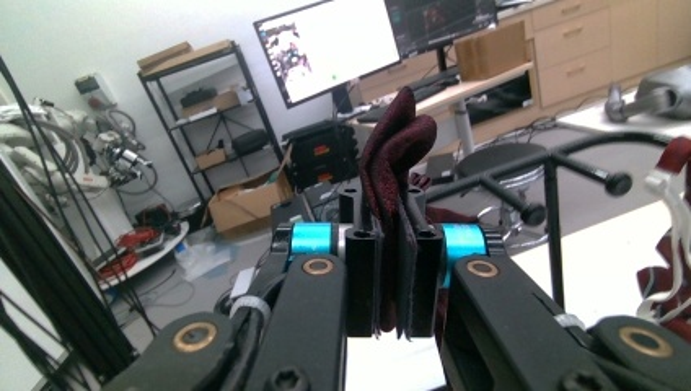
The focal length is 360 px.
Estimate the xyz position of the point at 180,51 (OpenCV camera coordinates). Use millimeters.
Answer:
(-1171, -1019, 2488)

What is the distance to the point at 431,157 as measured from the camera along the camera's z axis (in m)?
2.60

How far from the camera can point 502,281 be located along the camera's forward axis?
67 millimetres

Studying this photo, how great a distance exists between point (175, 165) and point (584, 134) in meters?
3.02

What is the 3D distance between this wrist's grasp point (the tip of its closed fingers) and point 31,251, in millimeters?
1056

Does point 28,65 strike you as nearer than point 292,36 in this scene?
No

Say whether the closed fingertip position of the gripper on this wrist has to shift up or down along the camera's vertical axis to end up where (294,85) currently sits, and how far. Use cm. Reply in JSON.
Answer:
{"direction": "up", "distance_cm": 47.8}

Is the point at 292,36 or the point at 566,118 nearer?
the point at 292,36

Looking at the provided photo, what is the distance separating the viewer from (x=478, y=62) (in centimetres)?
147.1

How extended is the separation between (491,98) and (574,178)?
106.5 cm

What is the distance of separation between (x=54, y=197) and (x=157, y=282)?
29.37 inches

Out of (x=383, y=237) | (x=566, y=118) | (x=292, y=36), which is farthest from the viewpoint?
(x=566, y=118)

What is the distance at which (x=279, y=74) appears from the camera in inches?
58.24

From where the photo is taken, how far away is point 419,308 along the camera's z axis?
3.33 inches

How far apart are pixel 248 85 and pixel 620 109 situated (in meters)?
2.48

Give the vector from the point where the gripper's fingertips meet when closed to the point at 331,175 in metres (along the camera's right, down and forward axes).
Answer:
(-0.120, -0.167, 2.700)

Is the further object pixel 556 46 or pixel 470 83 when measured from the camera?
pixel 556 46

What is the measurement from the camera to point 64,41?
2.56 meters

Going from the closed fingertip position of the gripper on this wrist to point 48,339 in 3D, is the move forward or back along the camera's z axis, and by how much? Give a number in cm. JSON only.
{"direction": "forward", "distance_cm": 66.8}

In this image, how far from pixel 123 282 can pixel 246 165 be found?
1239 millimetres

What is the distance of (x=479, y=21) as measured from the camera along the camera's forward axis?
1.73 m

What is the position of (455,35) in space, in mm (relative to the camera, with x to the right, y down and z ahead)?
(543, -792, 1740)

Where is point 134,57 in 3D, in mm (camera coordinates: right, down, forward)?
(-1598, -1040, 2656)

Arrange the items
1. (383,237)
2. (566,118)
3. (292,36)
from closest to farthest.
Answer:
(383,237), (292,36), (566,118)

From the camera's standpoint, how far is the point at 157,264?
8.102 feet

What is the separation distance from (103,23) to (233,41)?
37.29 inches

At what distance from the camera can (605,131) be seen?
6.909 ft
